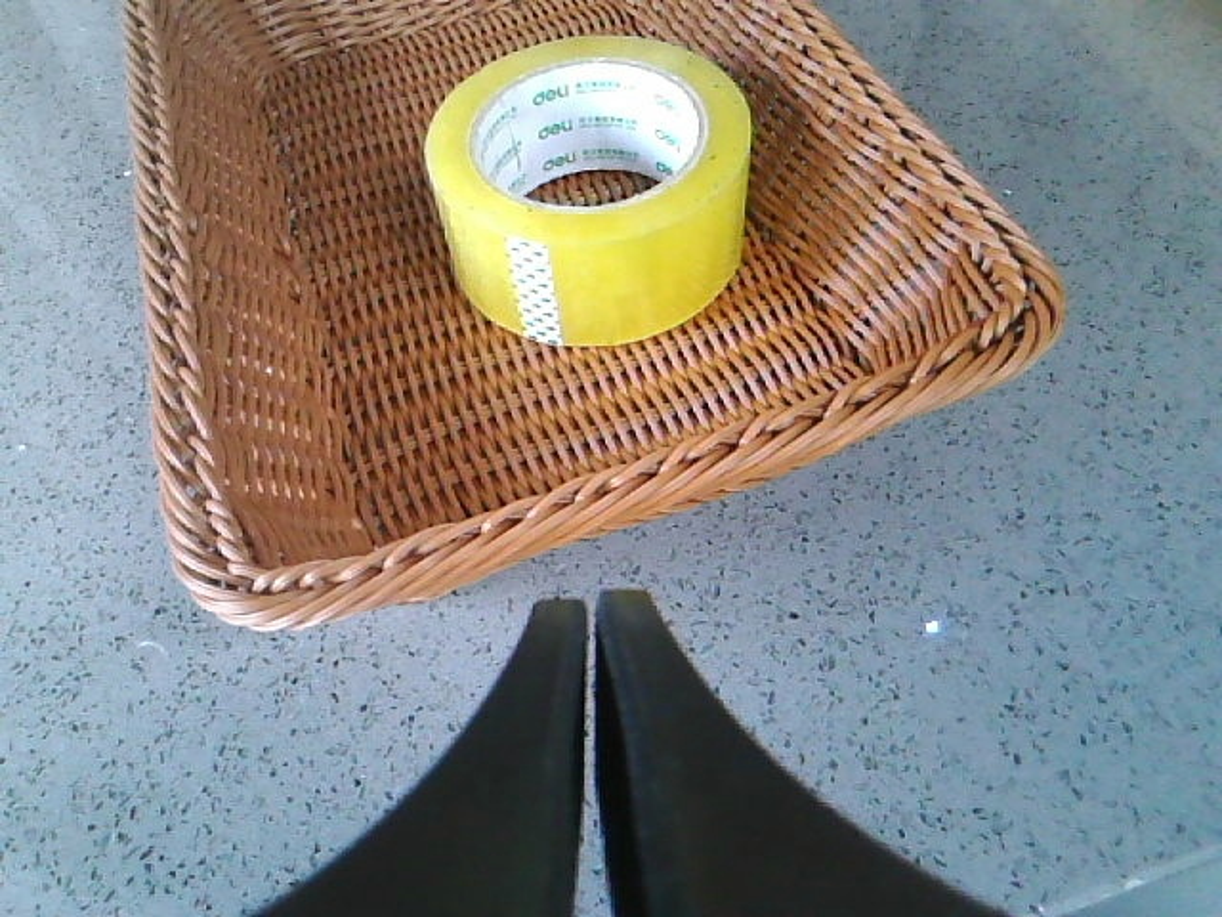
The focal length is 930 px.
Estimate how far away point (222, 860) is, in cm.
24.8
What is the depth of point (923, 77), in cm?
41.4
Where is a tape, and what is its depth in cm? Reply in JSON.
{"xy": [587, 184], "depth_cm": 37.5}
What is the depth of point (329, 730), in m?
0.27
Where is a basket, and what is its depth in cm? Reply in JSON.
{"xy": [631, 486], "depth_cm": 22.6}
